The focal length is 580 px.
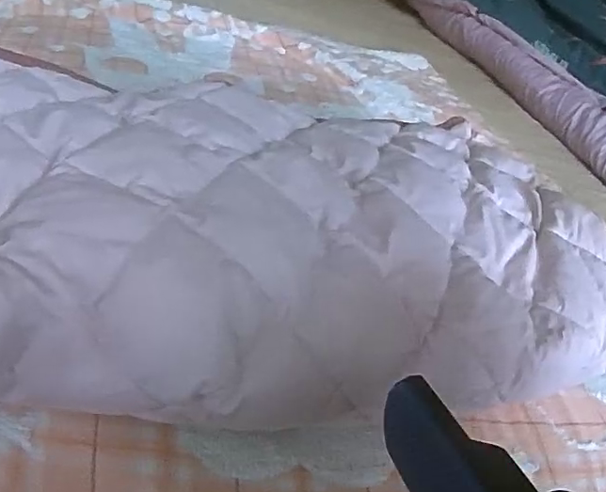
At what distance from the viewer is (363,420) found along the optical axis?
0.321m

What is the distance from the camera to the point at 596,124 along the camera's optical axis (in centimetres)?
90.2

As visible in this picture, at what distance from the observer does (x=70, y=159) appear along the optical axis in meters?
0.301

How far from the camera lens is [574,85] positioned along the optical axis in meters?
0.976

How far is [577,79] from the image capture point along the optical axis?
3.269 feet

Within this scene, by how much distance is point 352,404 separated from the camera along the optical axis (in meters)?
0.298

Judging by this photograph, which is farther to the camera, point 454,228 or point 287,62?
point 287,62

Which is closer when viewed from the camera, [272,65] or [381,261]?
[381,261]

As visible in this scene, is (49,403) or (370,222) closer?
(49,403)

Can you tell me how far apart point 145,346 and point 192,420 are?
58 millimetres

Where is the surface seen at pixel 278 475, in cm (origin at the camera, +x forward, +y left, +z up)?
(30.8, 0.9, -12.8)

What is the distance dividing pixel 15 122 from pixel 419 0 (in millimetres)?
1225

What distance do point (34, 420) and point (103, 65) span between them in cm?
49.4

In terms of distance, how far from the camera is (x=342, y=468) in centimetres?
32.4

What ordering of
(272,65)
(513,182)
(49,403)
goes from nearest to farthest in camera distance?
(49,403), (513,182), (272,65)

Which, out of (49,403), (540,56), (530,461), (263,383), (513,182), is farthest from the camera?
(540,56)

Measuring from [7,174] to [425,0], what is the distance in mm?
1247

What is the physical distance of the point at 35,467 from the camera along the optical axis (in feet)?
0.832

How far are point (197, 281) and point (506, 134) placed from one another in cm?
74.9

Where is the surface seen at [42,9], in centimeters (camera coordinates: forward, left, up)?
(71.0, 35.3, 33.9)

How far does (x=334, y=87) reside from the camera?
789 mm

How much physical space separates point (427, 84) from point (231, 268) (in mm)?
753

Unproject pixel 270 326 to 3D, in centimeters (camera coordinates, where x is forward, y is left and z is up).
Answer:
(27.1, 1.5, -3.8)
